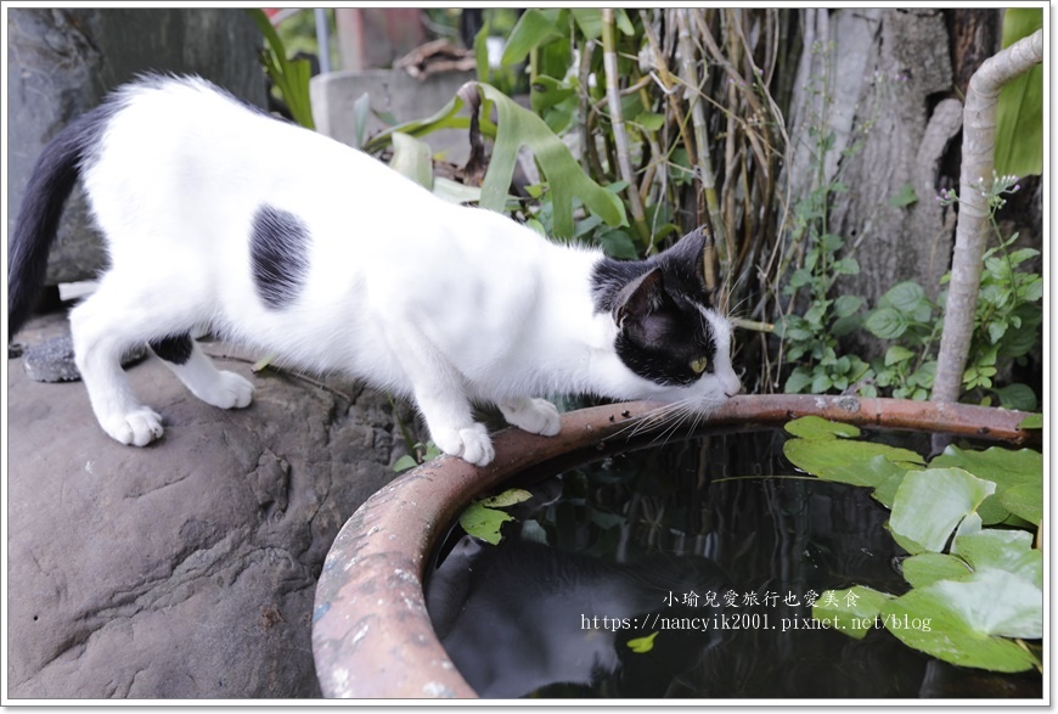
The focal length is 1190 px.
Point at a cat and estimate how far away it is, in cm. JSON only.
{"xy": [348, 275], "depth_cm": 78.4}
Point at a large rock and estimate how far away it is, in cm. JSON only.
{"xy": [181, 534], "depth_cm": 79.2}
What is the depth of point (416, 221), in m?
0.78
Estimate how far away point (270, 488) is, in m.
0.85
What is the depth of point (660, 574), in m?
0.69
